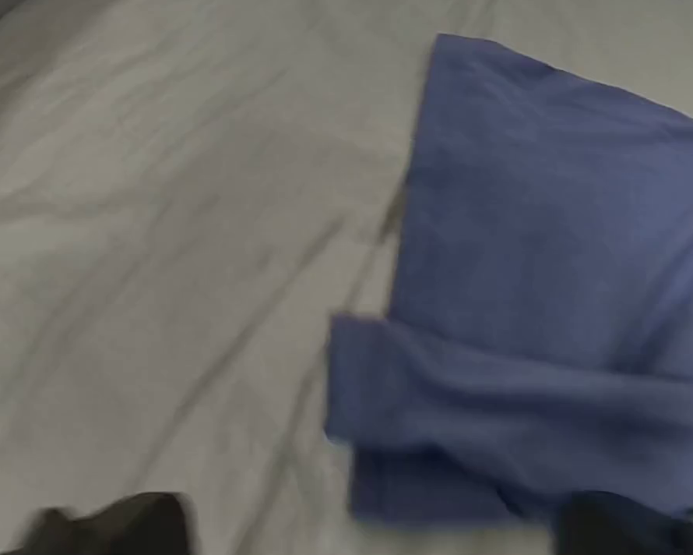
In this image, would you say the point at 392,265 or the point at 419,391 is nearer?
the point at 419,391

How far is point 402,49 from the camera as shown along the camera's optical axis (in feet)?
1.043

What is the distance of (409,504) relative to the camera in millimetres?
152

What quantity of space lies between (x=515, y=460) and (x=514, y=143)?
19.6 cm

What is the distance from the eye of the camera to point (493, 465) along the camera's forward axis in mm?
159

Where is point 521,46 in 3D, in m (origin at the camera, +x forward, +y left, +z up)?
(0.339, -0.151, 0.207)

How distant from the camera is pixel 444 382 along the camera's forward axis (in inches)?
6.96

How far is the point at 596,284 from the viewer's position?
21.5 cm

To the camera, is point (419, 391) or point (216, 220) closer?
point (419, 391)

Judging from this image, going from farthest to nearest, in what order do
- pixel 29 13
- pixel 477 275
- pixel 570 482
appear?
pixel 29 13
pixel 477 275
pixel 570 482

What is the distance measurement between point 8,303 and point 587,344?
0.299 metres

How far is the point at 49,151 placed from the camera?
0.828ft

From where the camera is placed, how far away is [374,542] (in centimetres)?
14.6

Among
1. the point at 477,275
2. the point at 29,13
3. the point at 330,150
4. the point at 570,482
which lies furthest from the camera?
the point at 29,13

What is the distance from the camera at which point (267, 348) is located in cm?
18.8

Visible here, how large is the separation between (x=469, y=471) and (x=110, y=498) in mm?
147

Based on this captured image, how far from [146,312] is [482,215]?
17.8 centimetres

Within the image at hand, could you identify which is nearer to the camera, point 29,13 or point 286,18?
point 286,18

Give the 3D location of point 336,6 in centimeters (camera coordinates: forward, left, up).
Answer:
(35.3, 1.2, 24.4)

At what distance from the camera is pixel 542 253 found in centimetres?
22.2

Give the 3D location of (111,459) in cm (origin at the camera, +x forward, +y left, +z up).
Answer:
(15.8, 9.9, -7.3)

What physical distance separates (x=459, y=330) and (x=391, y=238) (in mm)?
58

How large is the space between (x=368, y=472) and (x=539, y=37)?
1.309 feet
